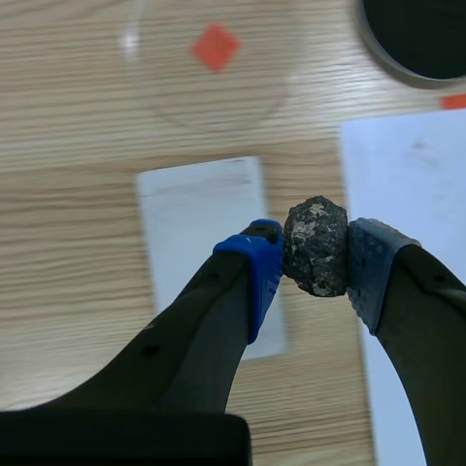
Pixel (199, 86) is 0 mm above the work surface.
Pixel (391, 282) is 91 mm above the work surface.
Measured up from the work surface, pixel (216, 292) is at 105 mm.
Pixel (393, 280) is 92 mm above the work surface.
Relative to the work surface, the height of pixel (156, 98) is 0 mm.
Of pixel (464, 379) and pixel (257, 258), pixel (464, 379) is higher.
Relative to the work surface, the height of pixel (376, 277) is 87 mm.
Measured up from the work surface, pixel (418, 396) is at 99 mm.
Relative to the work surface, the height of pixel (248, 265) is 89 mm.
